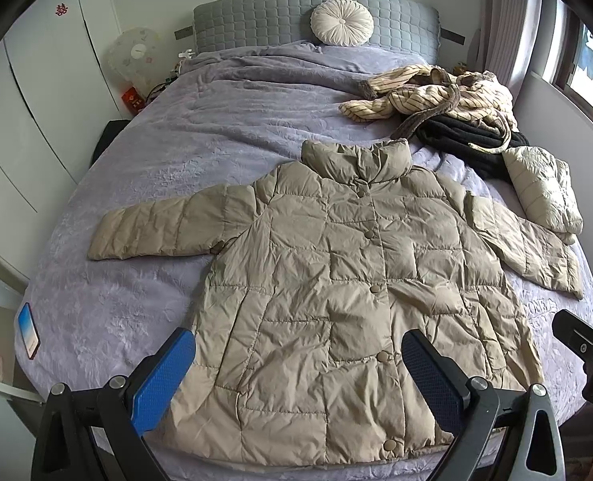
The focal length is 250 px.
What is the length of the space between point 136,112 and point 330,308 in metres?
2.196

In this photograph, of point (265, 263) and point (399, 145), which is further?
point (399, 145)

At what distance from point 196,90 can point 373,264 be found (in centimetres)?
113.9

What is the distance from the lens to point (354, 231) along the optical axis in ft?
1.317

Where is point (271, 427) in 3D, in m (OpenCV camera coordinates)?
(-0.028, 0.207, 0.215)

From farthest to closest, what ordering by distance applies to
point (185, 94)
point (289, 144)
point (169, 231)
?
point (185, 94), point (289, 144), point (169, 231)

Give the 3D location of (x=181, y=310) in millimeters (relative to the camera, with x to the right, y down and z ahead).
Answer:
(-186, 111, 358)

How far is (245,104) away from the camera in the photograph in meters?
0.788

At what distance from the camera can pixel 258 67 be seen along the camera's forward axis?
934 millimetres

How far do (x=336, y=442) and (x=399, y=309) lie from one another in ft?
0.652

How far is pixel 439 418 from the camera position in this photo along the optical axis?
0.061 meters

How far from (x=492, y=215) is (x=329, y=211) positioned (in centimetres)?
34.1

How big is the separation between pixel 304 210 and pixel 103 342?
450 mm

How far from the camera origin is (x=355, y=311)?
305 mm

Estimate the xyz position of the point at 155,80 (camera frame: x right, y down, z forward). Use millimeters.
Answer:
(-1060, -1248, 1360)

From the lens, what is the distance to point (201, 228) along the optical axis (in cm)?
42.7

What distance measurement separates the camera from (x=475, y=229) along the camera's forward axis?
1.195 feet

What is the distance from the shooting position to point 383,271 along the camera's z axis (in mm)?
350

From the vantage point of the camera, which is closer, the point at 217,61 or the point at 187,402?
the point at 187,402

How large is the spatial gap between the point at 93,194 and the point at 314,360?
0.785 metres

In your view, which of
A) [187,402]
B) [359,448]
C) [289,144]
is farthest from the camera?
[289,144]

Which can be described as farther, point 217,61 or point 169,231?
point 217,61

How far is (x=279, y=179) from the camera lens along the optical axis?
469 mm
